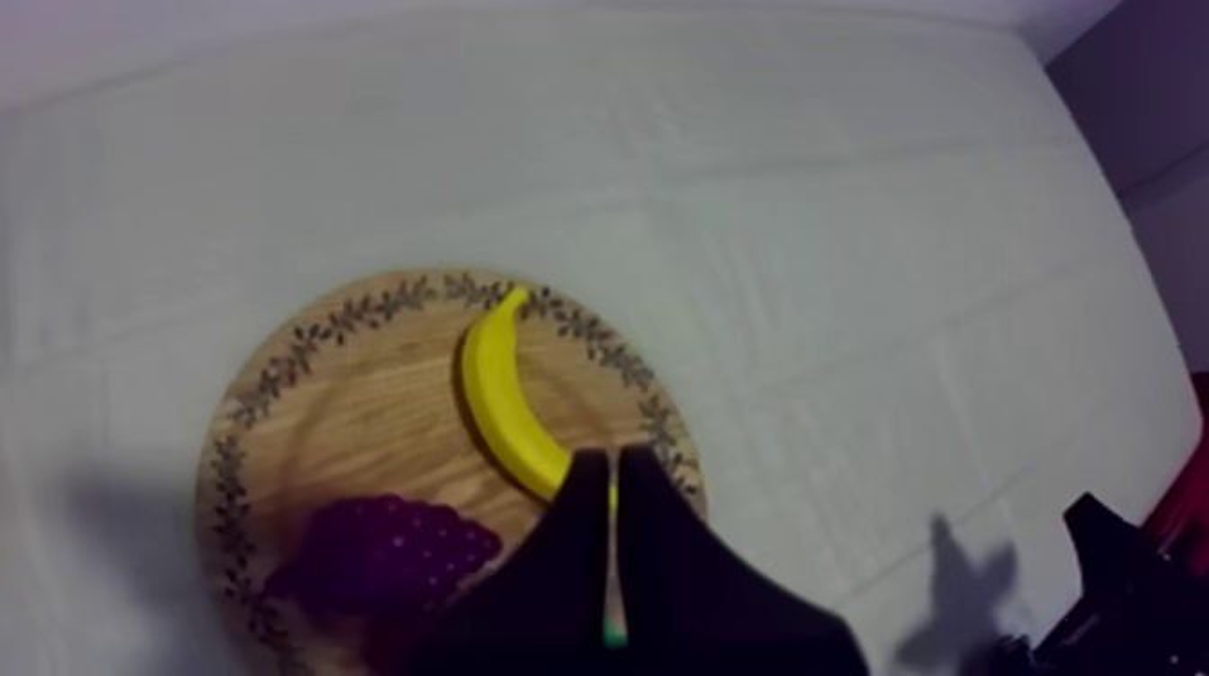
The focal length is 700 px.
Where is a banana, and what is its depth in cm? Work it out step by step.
Position in the image: (502, 405)
Endpoints: (487, 313), (537, 498)
Size in pixels = sqrt((537 - 487)^2 + (498 - 313)^2) = 192 px
Actual size: about 12.1 cm
Depth = focal length * actual size / size in pixels = 700 * 12.1 / 192 = 44.1 cm
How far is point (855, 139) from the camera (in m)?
0.66
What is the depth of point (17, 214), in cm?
36.3
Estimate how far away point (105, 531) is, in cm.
34.0
